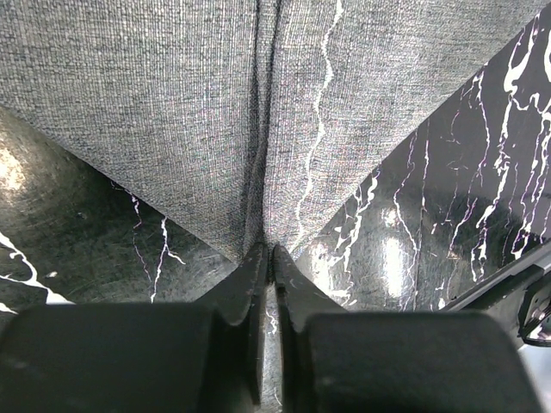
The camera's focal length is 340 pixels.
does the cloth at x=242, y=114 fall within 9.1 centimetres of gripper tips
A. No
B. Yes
B.

